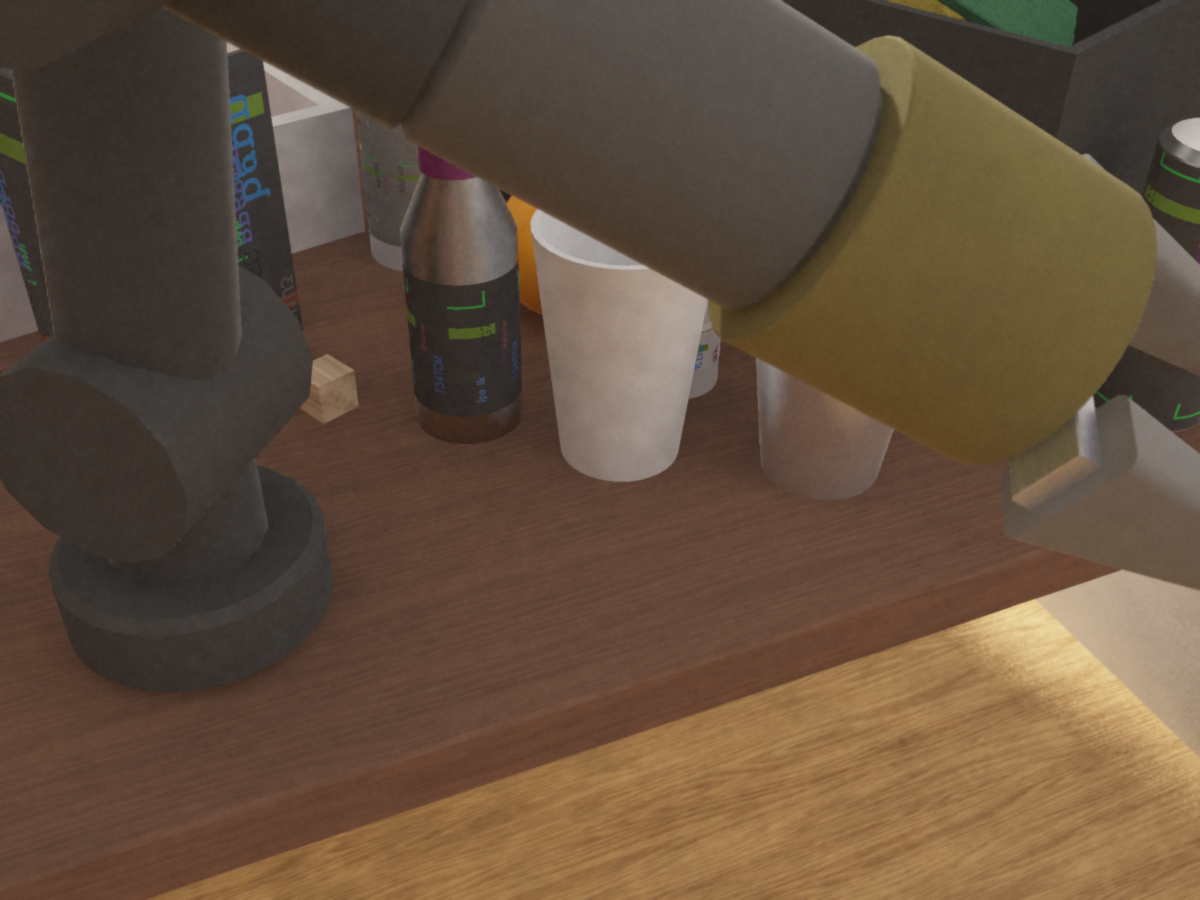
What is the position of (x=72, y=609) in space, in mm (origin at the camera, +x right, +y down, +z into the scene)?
(-181, 55, 426)

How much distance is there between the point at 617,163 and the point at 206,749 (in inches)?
11.11

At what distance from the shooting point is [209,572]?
43.3 centimetres

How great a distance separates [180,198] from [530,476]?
226mm

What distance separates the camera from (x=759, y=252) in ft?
0.769

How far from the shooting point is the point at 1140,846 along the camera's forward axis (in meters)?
1.163

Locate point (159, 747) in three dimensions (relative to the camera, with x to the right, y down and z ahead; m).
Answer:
(-0.148, 0.100, 0.419)

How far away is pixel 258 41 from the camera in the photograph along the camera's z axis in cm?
21.7

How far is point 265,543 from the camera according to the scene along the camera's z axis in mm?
450

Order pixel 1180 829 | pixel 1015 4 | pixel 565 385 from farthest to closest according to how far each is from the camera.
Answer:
pixel 1180 829, pixel 1015 4, pixel 565 385

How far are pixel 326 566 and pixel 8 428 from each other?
4.82 inches

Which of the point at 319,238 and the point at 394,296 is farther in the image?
the point at 319,238

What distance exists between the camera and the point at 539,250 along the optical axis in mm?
485

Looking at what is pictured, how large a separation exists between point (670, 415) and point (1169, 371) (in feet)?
0.733

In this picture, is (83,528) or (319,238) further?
(319,238)

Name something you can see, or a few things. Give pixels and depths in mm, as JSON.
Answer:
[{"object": "cup", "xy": [614, 353], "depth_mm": 493}]

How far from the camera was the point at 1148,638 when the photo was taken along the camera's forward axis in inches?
50.26

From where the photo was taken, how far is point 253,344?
41.3 cm
